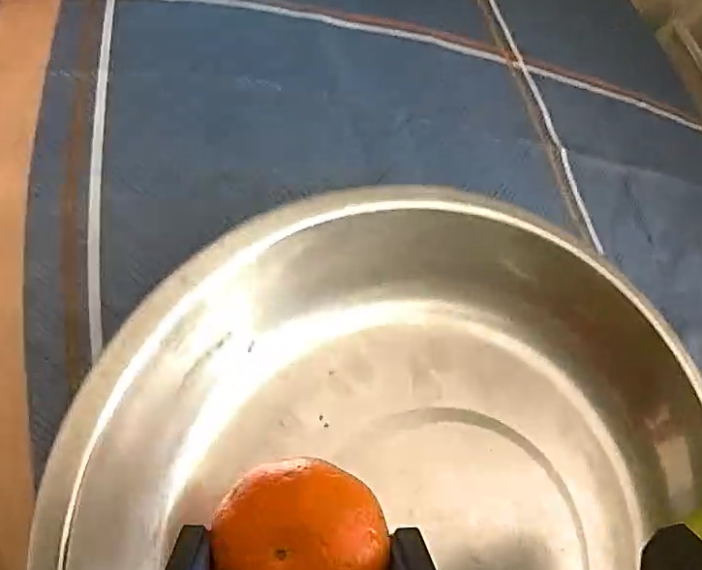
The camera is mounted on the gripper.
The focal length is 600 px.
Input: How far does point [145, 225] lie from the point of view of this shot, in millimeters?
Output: 164 mm
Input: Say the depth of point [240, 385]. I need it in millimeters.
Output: 154 mm
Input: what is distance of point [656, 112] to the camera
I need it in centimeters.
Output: 33.4 cm
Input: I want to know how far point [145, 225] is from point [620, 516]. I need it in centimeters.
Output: 18.9 cm
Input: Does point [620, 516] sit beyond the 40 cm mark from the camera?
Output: nope
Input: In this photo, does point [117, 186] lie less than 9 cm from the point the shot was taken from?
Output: nope
